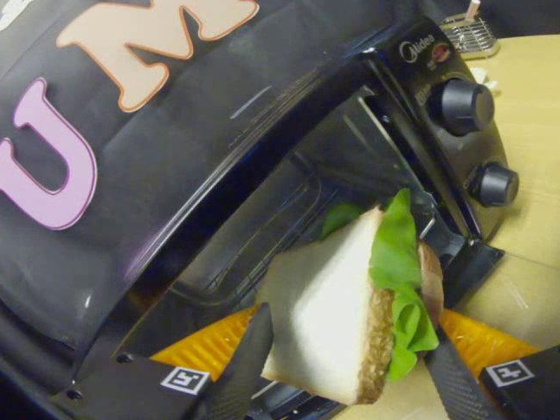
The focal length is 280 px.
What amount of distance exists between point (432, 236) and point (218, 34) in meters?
0.562

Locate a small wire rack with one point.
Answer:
[468,35]

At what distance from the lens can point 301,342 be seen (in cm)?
12.4

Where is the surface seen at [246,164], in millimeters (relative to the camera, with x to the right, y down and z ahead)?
(-13, -20, 108)

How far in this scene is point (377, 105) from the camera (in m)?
0.120

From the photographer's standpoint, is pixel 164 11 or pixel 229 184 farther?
pixel 164 11

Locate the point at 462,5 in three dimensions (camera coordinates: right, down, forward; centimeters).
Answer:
(49.5, -71.0, 49.1)

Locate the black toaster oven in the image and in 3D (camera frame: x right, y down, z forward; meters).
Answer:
(389, 133), at (0.055, -0.046, 0.134)

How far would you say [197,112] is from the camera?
510mm

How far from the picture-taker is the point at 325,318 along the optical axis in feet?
0.395

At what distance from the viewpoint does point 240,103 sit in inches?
20.70

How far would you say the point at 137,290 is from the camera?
10.8 centimetres

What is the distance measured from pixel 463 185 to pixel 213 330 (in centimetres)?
16.3

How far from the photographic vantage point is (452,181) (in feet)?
0.459

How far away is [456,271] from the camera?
0.170 meters

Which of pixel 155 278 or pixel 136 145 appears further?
pixel 136 145

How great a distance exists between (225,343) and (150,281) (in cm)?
4.3

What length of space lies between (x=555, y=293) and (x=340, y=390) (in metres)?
0.164

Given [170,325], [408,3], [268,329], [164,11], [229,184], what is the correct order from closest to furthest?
[229,184]
[268,329]
[170,325]
[164,11]
[408,3]
